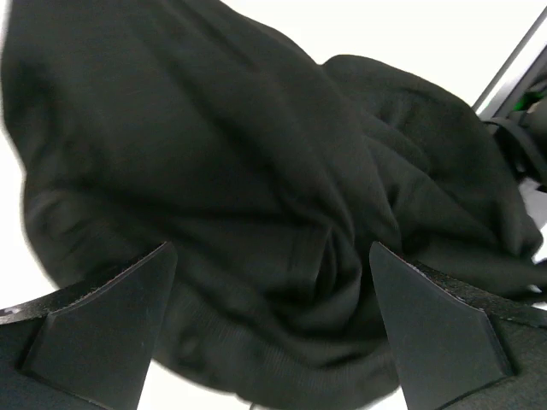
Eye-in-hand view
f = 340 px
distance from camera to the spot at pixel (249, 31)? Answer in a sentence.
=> I'd say 16.4 cm.
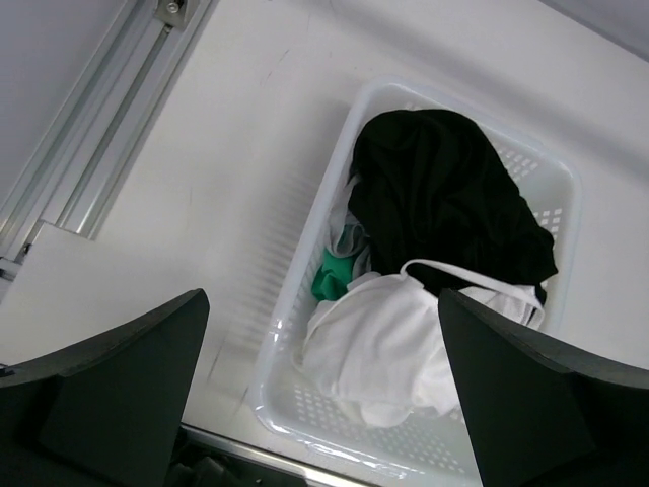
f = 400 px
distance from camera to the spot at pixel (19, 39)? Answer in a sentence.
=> I'd say 32.8 cm.
